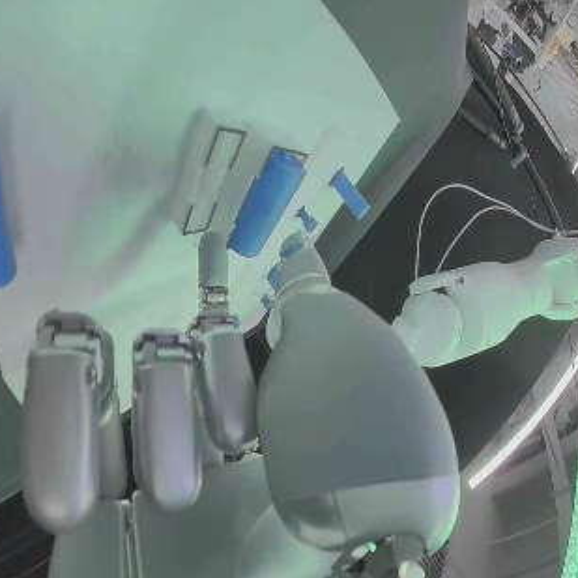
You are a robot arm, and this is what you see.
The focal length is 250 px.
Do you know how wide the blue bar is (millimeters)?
21 millimetres
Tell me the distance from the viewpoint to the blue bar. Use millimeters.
141 millimetres
